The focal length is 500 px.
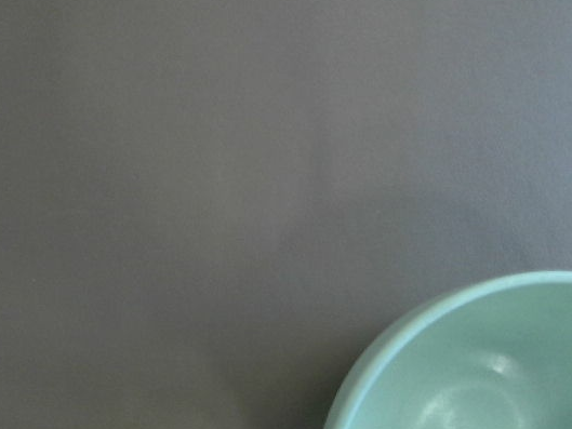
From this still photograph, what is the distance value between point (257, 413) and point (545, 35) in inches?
6.96

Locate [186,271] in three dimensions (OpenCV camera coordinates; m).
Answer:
(-0.034, 0.020, 0.174)

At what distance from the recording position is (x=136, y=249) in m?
0.171

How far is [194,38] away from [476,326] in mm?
138

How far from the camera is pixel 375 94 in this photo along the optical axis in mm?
183

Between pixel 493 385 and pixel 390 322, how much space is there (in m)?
0.042

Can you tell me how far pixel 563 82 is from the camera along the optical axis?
19.4 centimetres

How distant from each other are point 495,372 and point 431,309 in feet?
0.122

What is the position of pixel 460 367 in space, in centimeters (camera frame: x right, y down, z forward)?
(6.2, 5.4, 17.8)

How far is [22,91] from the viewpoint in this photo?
16.5cm

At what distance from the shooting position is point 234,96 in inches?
6.91

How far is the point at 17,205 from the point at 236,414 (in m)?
0.103

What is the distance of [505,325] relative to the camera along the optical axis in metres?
0.171

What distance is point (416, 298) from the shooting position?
18.6cm

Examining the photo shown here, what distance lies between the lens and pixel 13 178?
0.542 feet

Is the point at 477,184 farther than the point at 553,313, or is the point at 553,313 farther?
the point at 477,184

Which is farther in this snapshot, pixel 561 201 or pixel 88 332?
pixel 561 201

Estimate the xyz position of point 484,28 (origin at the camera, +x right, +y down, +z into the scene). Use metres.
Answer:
(0.074, -0.069, 0.189)

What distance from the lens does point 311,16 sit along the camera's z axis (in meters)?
0.179
